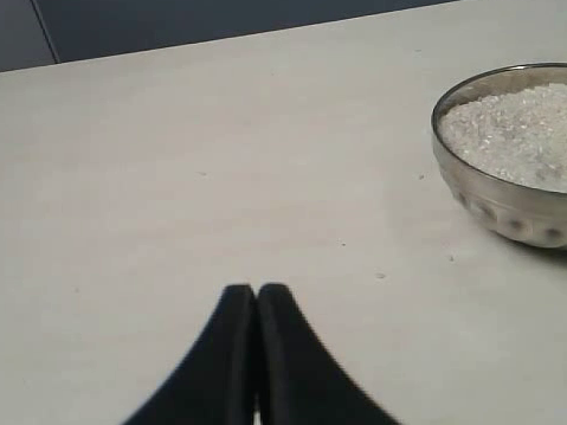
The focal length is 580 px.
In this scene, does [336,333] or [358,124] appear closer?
[336,333]

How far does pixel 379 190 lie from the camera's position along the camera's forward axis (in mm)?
411

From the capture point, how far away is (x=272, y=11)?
0.93 meters

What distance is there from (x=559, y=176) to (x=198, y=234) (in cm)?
22.1

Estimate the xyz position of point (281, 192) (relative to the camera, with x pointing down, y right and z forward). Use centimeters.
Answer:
(-1.5, -0.2, 42.4)

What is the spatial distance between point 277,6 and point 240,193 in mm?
592

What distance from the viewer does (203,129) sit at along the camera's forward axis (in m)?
0.51

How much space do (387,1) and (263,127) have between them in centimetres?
52.9

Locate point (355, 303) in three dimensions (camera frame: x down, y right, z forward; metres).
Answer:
(0.051, 0.040, 0.336)

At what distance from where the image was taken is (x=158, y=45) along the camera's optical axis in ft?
3.20

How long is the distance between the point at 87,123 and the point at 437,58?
0.34 m

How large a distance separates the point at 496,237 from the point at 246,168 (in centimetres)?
18.6

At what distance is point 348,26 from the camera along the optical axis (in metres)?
0.64

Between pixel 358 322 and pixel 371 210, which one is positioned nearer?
pixel 358 322

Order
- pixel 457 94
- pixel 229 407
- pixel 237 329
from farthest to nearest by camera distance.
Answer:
pixel 457 94
pixel 237 329
pixel 229 407

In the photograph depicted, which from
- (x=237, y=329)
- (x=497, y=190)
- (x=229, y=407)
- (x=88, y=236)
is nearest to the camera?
(x=229, y=407)

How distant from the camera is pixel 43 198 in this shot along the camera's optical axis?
17.93 inches

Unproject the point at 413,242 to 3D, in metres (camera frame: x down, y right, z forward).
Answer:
(0.018, 0.080, 0.369)

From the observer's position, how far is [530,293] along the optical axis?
0.33m

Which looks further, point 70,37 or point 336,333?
point 70,37

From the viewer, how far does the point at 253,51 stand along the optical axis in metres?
0.62

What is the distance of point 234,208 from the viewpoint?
41.5 centimetres

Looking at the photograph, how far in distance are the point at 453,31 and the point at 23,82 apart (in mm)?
471
